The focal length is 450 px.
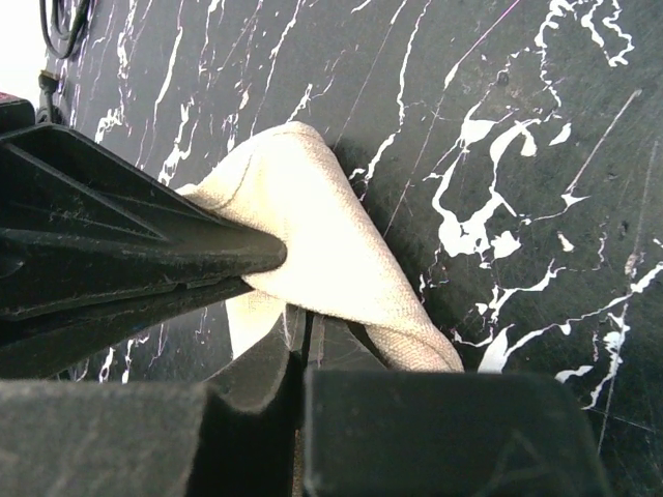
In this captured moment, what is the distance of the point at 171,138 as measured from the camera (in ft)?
0.887

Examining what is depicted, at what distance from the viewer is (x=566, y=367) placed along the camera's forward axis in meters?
0.108

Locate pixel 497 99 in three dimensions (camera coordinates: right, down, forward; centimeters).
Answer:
(4.6, -4.1, 12.2)

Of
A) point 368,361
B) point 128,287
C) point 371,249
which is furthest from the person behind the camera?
point 371,249

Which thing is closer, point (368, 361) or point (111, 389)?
point (111, 389)

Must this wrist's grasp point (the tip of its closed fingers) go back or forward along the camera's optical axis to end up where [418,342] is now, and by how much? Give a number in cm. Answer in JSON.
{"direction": "back", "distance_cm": 3.0}

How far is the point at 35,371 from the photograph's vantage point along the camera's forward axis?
0.334 feet

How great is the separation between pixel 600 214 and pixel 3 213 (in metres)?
0.146

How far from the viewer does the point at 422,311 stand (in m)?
0.123

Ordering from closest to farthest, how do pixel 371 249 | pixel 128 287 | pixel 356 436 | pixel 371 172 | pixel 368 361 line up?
pixel 356 436 < pixel 368 361 < pixel 128 287 < pixel 371 249 < pixel 371 172

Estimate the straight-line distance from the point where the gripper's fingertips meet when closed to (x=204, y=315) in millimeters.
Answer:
106

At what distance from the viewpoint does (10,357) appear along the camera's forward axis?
0.095 meters

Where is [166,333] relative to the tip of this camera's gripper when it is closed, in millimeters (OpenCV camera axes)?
(-92, 32, 118)

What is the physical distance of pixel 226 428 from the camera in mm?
41

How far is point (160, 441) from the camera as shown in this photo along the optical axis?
30 millimetres

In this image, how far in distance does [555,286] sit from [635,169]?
3.2cm

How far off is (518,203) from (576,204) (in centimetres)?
1.4

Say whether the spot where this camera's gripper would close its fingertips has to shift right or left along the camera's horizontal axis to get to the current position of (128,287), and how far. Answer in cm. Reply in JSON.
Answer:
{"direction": "left", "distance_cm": 4.2}

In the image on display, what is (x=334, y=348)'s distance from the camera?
0.310 ft

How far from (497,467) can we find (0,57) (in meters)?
0.651

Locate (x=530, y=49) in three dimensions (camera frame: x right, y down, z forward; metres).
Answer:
(0.052, -0.052, 0.116)

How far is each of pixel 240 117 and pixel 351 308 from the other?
0.132m

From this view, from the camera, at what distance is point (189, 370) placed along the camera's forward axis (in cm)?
24.6

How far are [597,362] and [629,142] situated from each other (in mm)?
51

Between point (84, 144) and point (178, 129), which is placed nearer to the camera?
point (84, 144)

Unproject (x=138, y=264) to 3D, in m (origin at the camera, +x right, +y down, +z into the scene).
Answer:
(-0.046, 0.004, 0.107)
